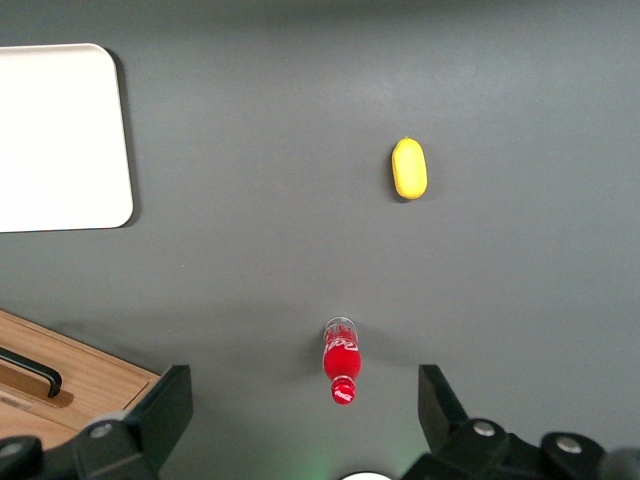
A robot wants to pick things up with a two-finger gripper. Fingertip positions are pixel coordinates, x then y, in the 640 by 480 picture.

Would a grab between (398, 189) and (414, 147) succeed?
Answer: No

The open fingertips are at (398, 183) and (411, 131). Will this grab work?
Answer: No

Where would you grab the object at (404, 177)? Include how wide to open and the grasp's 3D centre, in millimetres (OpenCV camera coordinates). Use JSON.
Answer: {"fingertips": [[384, 172], [428, 165]], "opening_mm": 65, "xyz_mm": [122, -107, 574]}

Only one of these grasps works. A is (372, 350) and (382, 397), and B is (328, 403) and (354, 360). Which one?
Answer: B

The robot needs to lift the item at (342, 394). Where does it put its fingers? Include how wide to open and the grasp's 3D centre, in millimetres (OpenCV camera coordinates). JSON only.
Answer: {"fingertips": [[316, 394], [366, 366]], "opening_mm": 72, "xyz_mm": [21, 175, 479]}

